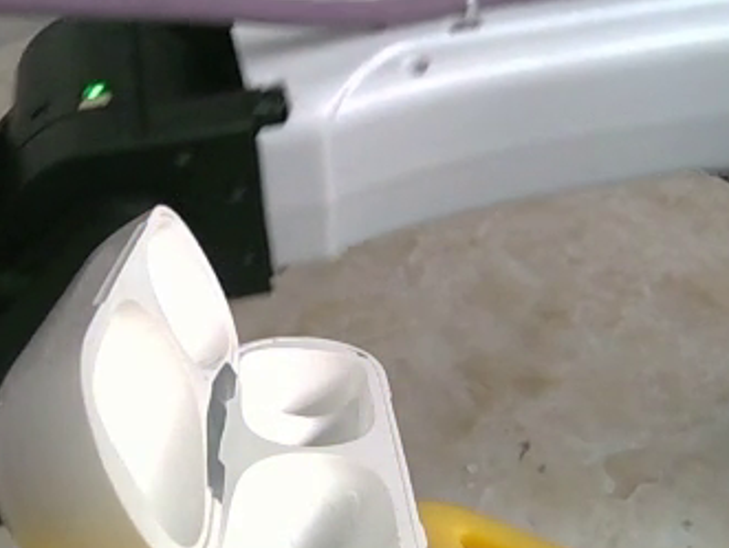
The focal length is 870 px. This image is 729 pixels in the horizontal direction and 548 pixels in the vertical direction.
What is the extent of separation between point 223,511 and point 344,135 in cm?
14.0

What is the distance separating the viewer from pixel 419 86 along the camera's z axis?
0.679 ft

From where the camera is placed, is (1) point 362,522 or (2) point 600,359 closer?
(1) point 362,522

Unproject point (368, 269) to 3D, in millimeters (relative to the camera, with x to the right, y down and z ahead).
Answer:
(2, -4, 633)

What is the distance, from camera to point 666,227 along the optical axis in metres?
0.73

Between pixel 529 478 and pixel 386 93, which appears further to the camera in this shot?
pixel 529 478

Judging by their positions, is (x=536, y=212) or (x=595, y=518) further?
(x=536, y=212)

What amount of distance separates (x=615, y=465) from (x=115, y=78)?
17.06 inches

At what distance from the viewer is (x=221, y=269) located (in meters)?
0.22

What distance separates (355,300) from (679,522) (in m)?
0.24

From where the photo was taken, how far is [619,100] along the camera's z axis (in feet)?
0.73

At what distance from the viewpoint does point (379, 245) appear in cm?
65.3

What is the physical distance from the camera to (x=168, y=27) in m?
0.22

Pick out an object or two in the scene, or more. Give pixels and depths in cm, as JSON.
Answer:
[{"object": "white charging case", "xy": [269, 472], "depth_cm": 7.9}]

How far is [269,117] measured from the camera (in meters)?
0.20

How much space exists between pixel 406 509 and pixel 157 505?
0.02 meters

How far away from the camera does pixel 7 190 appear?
0.654 feet

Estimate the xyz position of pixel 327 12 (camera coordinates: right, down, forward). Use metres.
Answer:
(-0.010, -0.067, 0.218)
